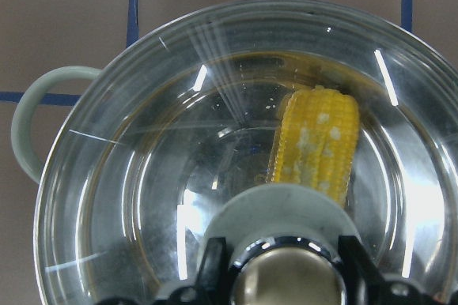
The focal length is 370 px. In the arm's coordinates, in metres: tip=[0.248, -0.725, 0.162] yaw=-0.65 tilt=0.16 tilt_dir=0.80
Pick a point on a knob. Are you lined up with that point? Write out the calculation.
Knob: pixel (289, 289)
Where the gripper would land: (282, 258)
Error right in the picture ≈ -0.001 m
Error up in the picture ≈ 0.000 m
Picture right, in the arm's axes = (cos(yaw), sin(yaw)) = (cos(-0.65), sin(-0.65)) = (0.796, -0.605)
Picture up, in the arm's axes = (-sin(yaw), cos(yaw)) = (0.605, 0.796)
Move = error right × picture right + error up × picture up = -0.001 × (0.796, -0.605) + 0.000 × (0.605, 0.796) = (-0.001, 0.001) m
New position = tip + move = (0.248, -0.725) + (-0.001, 0.001) = (0.247, -0.724) m
Distance to move = √((-0.001)² + 0.001²) = 0.001 m
Lined up (within 0.02 m)? 0.001 < 0.02, so yes
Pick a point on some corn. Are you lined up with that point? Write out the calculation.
Corn: pixel (317, 139)
Where the gripper would land: (282, 258)
Error right in the picture ≈ 0.027 m
Error up in the picture ≈ 0.053 m
Picture right, in the arm's axes = (cos(yaw), sin(yaw)) = (cos(-0.65), sin(-0.65)) = (0.796, -0.605)
Picture up, in the arm's axes = (-sin(yaw), cos(yaw)) = (0.605, 0.796)
Move = error right × picture right + error up × picture up = 0.027 × (0.796, -0.605) + 0.053 × (0.605, 0.796) = (0.054, 0.026) m
New position = tip + move = (0.248, -0.725) + (0.054, 0.026) = (0.302, -0.699) m
Distance to move = √(0.054² + 0.026²) = 0.060 m
Lined up (within 0.02 m)? 0.060 ≥ 0.02, so no
